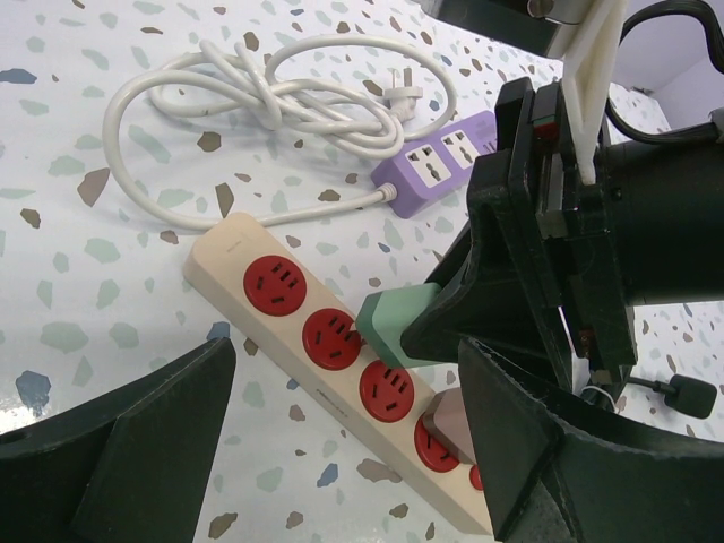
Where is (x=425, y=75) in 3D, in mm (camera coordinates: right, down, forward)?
(58, -206, 453)

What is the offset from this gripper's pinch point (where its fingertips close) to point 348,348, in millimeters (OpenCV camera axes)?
(-4, 18, 108)

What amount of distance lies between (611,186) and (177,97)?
28.2 centimetres

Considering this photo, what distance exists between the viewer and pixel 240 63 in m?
0.294

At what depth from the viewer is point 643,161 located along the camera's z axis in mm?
130

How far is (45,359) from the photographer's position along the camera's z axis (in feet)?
0.691

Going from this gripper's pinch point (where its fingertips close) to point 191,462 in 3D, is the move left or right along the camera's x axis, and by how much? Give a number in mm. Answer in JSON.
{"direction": "left", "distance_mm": 37}

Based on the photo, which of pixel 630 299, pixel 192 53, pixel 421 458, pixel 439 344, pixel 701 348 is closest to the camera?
pixel 630 299

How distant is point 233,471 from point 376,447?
8.2 centimetres

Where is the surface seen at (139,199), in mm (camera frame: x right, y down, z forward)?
(-124, -41, 236)

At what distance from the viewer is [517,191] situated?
0.117 metres

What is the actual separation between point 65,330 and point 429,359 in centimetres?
18.2

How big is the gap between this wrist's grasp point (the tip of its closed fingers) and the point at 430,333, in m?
0.063

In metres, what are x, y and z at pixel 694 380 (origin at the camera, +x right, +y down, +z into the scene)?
(0.306, 0.099, 0.411)

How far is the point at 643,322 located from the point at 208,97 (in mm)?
477

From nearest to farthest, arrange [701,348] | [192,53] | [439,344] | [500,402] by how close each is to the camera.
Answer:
1. [500,402]
2. [439,344]
3. [192,53]
4. [701,348]

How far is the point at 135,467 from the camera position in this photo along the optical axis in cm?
8.3

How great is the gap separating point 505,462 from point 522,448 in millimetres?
13

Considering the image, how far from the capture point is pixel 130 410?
0.280 ft

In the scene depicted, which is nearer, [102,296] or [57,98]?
[102,296]

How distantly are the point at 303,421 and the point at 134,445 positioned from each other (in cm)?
18.4

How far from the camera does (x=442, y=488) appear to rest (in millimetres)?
255

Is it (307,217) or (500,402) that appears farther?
(307,217)

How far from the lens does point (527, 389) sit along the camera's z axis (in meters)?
0.096

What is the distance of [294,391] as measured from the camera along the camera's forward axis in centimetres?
26.3

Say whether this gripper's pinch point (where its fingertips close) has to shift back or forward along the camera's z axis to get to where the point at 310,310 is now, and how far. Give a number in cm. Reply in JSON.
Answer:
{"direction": "forward", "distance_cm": 10.8}

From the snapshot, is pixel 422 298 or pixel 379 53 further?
pixel 379 53
